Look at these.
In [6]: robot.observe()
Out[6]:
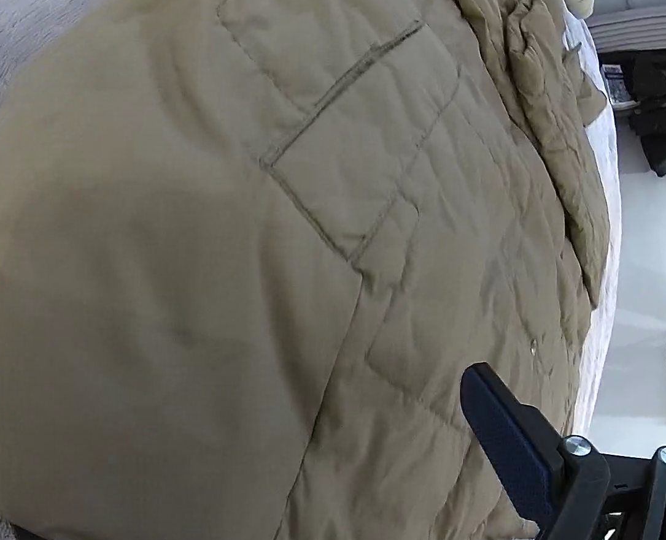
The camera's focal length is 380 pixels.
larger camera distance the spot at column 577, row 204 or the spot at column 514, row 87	spot at column 577, row 204
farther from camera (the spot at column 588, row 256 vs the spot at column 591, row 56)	spot at column 591, row 56
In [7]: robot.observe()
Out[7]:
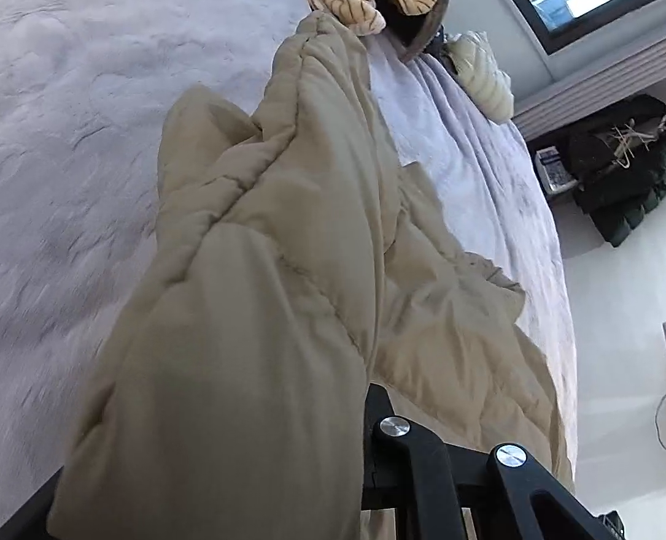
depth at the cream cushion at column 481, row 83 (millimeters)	852
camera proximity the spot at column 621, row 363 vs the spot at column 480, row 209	spot at column 480, row 209
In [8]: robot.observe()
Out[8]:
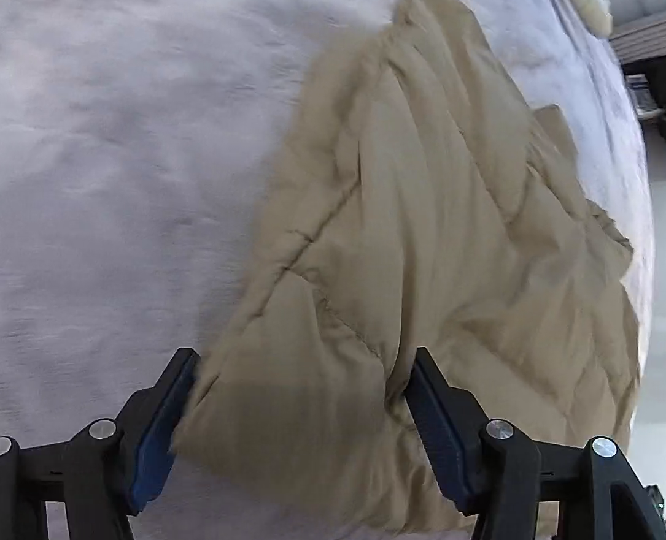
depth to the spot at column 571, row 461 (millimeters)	69
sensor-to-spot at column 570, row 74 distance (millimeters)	486
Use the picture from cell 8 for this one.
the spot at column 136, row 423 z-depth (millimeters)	74
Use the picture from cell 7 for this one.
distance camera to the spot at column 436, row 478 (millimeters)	61
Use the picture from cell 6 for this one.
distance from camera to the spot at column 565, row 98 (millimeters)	290
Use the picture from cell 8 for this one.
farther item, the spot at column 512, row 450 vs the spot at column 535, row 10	spot at column 535, row 10
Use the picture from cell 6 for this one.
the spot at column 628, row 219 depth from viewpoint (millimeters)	1390
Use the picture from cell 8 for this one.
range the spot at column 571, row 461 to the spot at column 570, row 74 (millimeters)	656
